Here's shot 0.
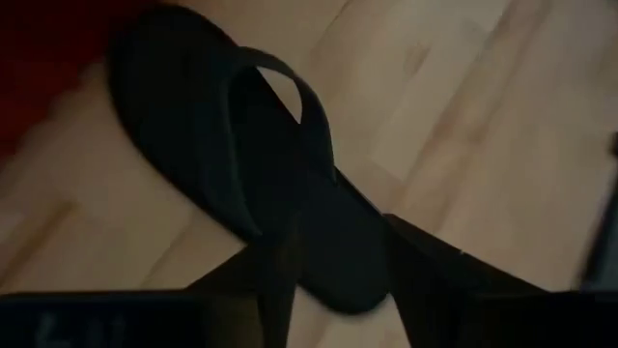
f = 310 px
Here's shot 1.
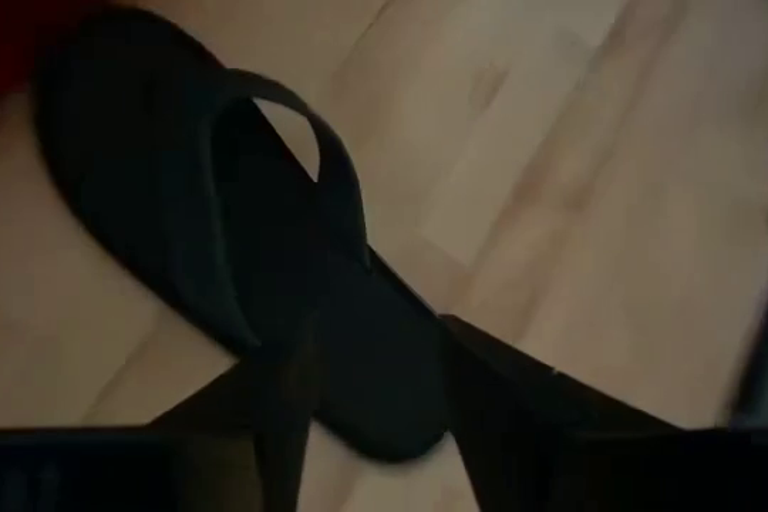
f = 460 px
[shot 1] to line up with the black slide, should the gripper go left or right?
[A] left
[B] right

A

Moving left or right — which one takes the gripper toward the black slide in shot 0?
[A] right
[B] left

B

